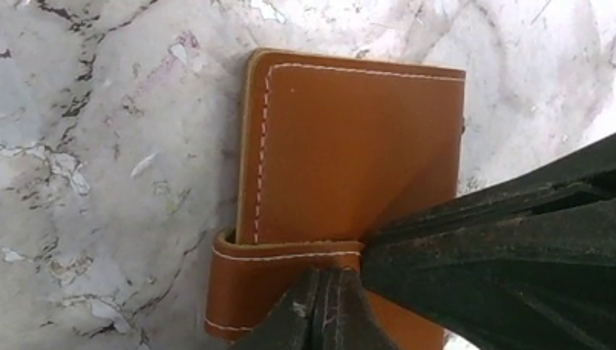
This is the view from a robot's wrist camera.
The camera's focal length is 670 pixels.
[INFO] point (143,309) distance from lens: 0.144 metres.
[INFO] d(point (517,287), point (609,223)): 0.028 metres.
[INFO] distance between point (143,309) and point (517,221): 0.081 metres.
